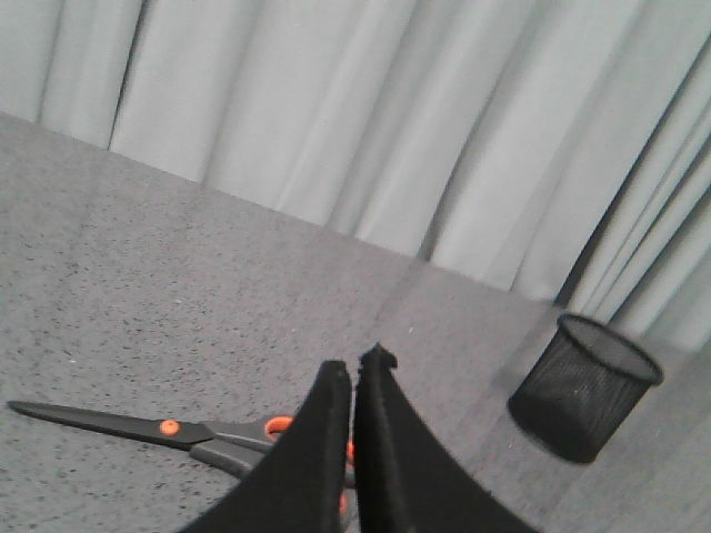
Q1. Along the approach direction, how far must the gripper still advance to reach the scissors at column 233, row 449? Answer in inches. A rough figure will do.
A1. 6

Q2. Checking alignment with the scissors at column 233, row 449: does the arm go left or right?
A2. left

